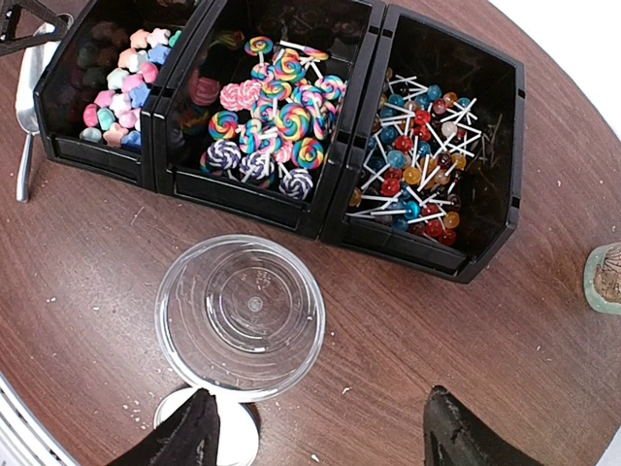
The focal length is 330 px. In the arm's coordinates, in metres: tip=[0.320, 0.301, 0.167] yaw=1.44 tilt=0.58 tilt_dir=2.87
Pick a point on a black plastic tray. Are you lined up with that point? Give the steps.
Black plastic tray: pixel (421, 48)
Spot straight below the gripper: (302, 335)
Offset right in the image ≈ 0.094 m
Offset up in the image ≈ 0.215 m
Image right, in the arm's axes = (cos(yaw), sin(yaw)) = (cos(1.44), sin(1.44)) = (0.130, 0.991)
Image up, in the arm's axes = (-sin(yaw), cos(yaw)) = (-0.991, 0.130)
Move = offset right × image right + offset up × image up = 0.094 × (0.130, 0.991) + 0.215 × (-0.991, 0.130) = (-0.201, 0.121) m
Target = tip + move = (0.320, 0.301) + (-0.201, 0.121) = (0.119, 0.422) m
Distance to move = √((-0.201)² + 0.121²) = 0.235 m
Lined up (within 0.02 m)? 0.235 ≥ 0.02, so no
